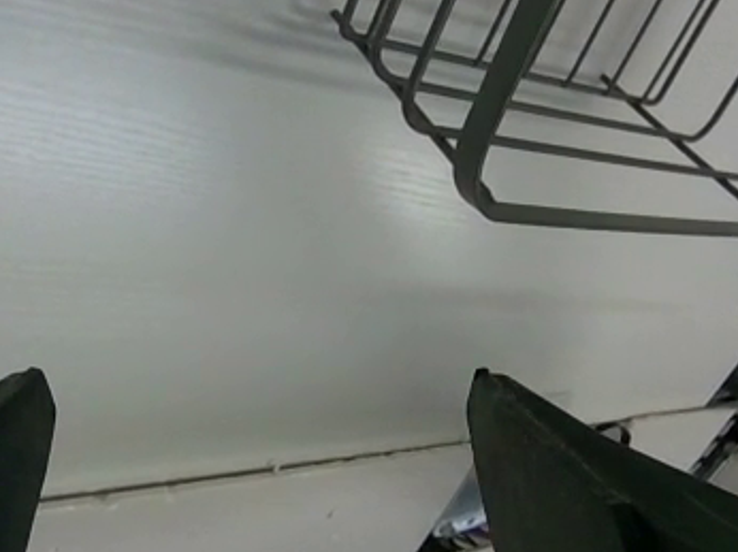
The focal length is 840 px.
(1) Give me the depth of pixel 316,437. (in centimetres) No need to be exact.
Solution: around 47 centimetres
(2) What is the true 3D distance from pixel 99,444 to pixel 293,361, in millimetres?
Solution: around 102 millimetres
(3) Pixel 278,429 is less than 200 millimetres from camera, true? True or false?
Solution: false
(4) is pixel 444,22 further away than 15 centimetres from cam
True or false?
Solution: true
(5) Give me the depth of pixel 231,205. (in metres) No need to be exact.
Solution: around 0.33 metres
